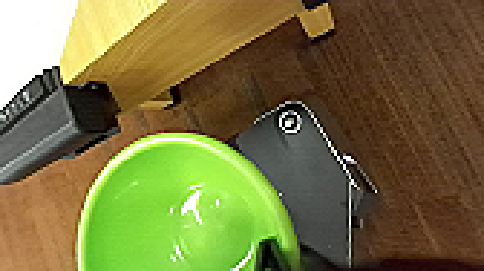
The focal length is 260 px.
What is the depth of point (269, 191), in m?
0.141
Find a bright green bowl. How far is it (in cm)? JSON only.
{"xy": [180, 209], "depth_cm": 17.8}
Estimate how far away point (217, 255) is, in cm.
16.9
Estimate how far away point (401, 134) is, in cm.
80.6
